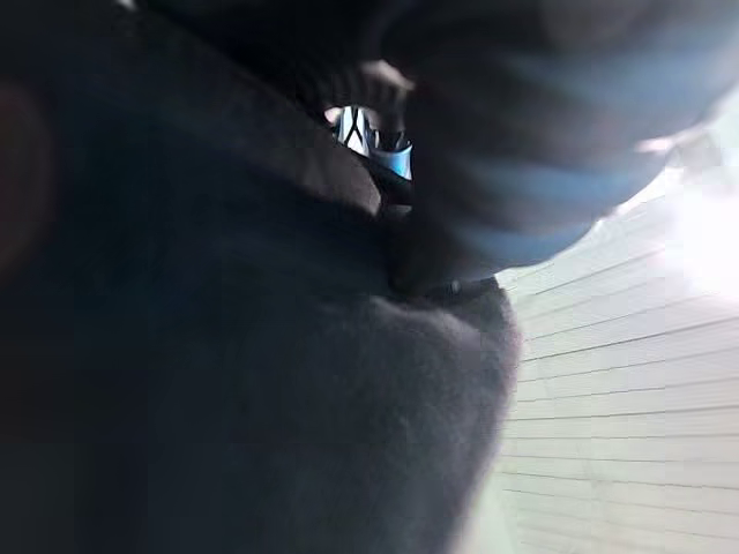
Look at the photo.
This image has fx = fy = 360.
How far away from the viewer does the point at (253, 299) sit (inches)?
3.0 inches

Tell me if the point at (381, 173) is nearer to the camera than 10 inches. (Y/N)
Y

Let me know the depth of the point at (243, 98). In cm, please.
8.8 centimeters

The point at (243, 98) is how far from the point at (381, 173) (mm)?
54 millimeters

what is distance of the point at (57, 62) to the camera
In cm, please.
6.5 centimeters

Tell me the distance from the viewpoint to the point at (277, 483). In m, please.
0.066 meters

